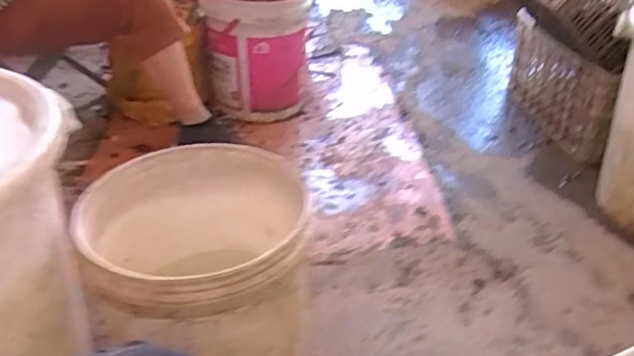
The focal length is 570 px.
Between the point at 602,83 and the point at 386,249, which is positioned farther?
the point at 602,83

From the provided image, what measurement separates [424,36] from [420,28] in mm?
91

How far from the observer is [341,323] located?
1.108m

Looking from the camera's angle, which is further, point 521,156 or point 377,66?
point 377,66

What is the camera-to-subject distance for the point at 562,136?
1.653 m

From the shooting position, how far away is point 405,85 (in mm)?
2017

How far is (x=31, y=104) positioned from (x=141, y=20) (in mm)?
619

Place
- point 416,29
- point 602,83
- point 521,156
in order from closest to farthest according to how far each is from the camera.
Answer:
point 602,83, point 521,156, point 416,29

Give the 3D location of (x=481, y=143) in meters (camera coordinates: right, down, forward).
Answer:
(0.503, -0.104, 1.698)

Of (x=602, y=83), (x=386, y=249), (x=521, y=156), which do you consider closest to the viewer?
(x=386, y=249)

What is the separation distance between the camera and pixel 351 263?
4.085 ft

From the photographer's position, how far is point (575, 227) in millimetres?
1341

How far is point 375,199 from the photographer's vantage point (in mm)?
1437

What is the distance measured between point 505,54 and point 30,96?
1790mm

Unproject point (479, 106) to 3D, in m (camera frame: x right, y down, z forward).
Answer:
(0.545, -0.240, 1.868)

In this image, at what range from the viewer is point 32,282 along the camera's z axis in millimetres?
737

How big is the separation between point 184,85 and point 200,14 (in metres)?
0.311

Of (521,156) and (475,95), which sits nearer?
(521,156)

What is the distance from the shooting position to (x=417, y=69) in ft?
6.887

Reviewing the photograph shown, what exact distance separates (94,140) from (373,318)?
1045mm

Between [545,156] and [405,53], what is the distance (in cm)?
73.8

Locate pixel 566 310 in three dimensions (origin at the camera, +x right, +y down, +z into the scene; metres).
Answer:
(0.515, 0.276, 1.128)

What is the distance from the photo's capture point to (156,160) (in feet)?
3.026
